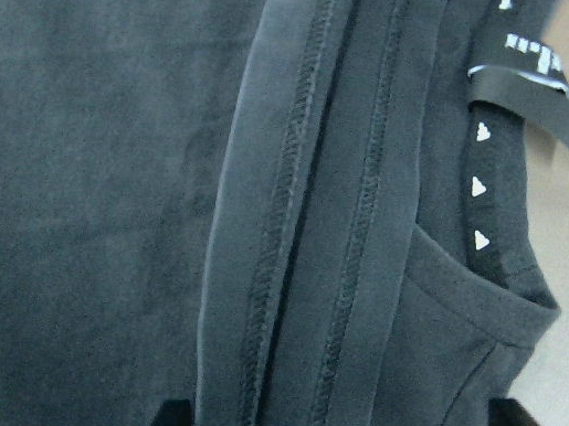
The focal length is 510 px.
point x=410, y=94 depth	7.3 in
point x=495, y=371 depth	6.3 in
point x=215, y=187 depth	6.8 in
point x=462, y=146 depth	7.4 in
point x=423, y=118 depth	7.4 in
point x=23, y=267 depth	6.5 in
